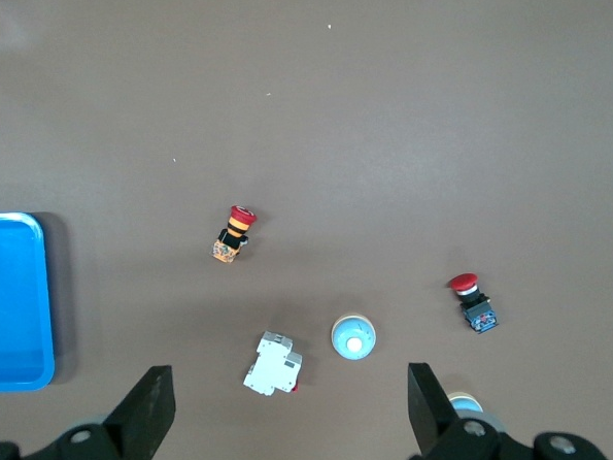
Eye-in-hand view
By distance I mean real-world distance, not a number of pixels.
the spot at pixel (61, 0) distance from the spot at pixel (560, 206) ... 0.778 m
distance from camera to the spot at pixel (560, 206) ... 0.552 m
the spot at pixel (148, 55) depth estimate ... 0.577 m
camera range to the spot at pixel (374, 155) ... 0.566 m
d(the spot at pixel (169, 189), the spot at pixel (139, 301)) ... 0.176 m
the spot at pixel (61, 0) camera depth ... 0.580 m
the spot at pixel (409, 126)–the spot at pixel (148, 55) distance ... 0.390 m
